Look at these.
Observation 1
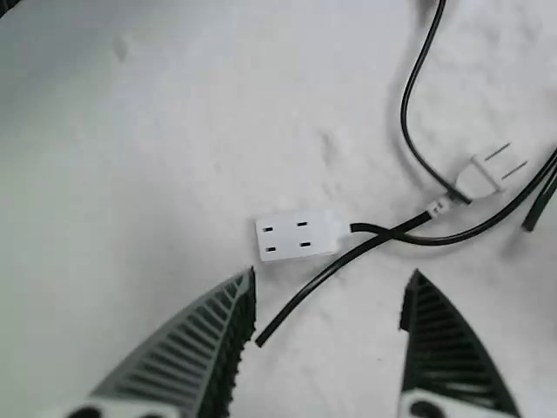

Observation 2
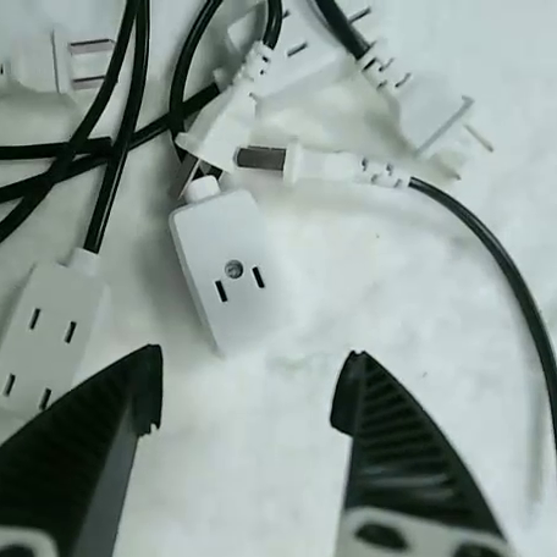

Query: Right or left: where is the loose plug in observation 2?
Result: left
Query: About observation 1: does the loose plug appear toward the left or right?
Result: right
